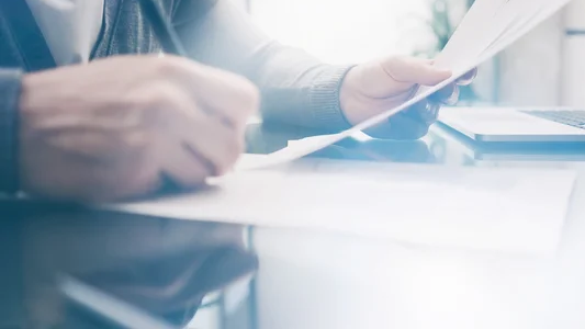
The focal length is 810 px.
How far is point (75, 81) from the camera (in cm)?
37.3
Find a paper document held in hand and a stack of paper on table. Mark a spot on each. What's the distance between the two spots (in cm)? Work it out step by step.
Paper document held in hand: pixel (490, 26), depth ≈ 53.9 cm
Stack of paper on table: pixel (391, 203), depth ≈ 37.4 cm
Offset in the image plane ≈ 12.6 cm
Depth offset = 53.9 − 37.4 = 16.5 cm
Total distance = √(offset in the image plane² + depth offset²) = √(12.6² + 16.5²) = 20.8 cm
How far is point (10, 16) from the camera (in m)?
0.553
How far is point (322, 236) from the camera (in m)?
0.331
